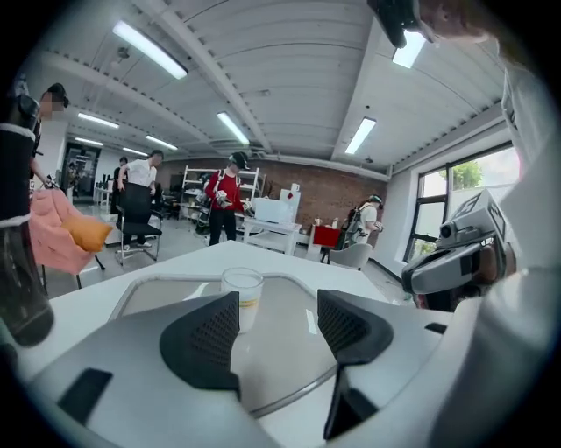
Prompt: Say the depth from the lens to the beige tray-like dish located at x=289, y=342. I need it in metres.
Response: 0.15 metres

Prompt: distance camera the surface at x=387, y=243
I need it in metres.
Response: 3.00 metres

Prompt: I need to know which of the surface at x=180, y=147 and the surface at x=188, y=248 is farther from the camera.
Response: the surface at x=180, y=147

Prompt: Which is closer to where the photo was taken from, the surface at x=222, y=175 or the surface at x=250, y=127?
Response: the surface at x=222, y=175

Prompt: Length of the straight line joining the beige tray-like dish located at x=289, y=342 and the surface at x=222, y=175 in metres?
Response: 1.60 metres

